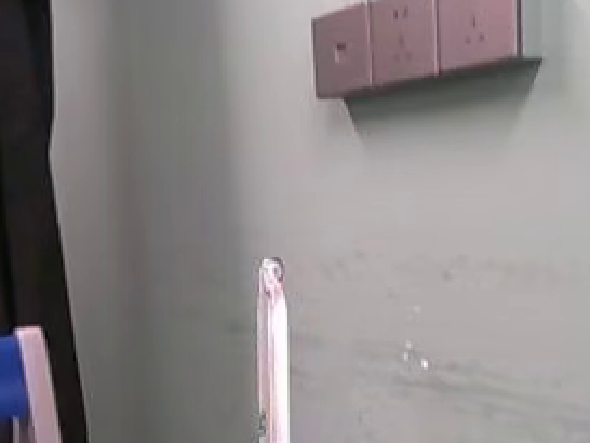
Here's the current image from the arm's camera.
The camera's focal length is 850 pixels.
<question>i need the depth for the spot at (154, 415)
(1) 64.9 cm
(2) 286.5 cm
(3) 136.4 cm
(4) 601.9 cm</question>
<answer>(3)</answer>
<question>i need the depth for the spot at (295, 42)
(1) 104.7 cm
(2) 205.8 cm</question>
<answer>(1)</answer>
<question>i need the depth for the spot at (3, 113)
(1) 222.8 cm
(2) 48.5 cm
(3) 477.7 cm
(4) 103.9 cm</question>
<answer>(4)</answer>
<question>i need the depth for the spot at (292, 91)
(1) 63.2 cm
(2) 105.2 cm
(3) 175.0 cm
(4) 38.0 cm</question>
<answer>(2)</answer>
